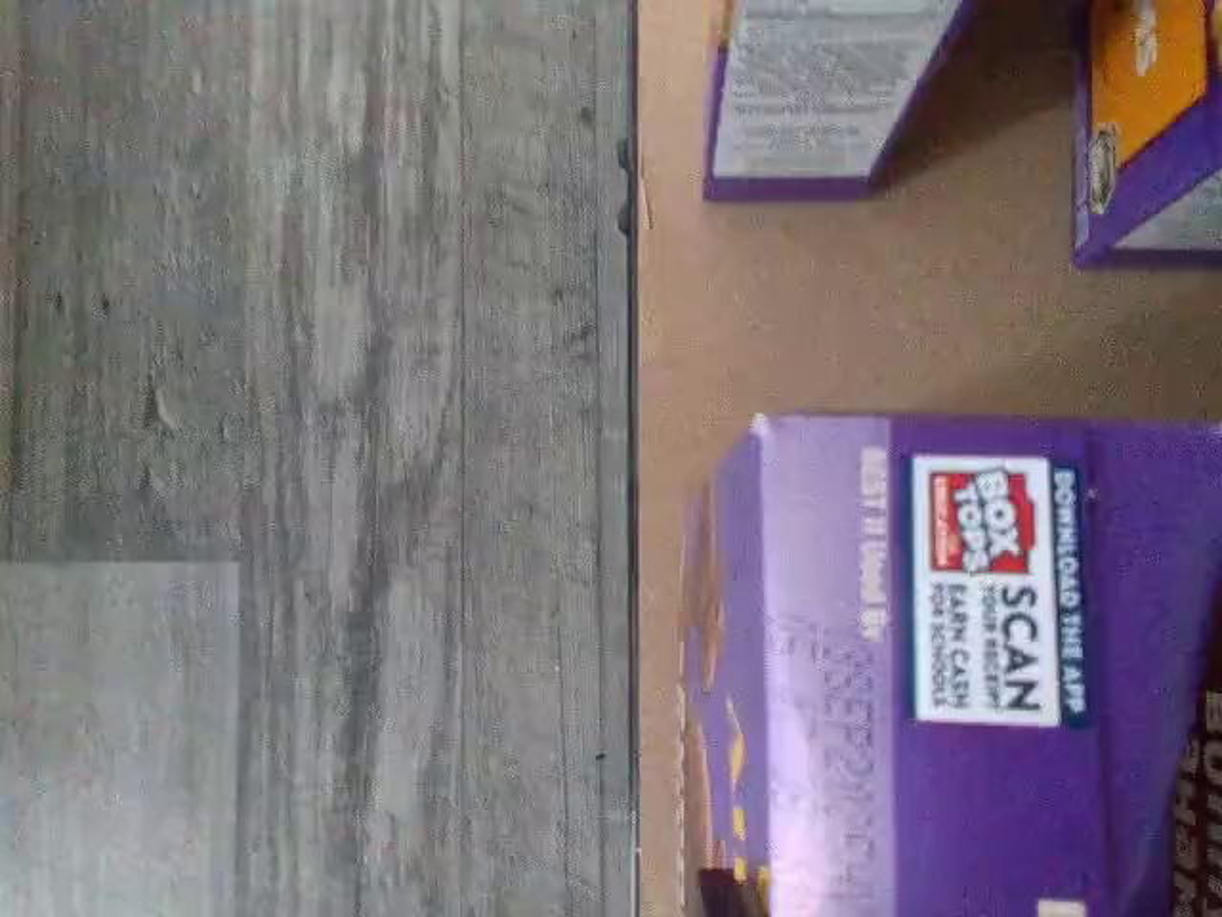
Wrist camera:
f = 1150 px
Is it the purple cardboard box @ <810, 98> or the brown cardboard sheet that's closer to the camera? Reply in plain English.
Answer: the purple cardboard box
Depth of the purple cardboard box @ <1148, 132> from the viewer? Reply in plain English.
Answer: That's 0.274 m.
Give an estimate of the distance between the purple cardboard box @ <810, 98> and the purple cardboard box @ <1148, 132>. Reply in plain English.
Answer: I get 0.084 m.
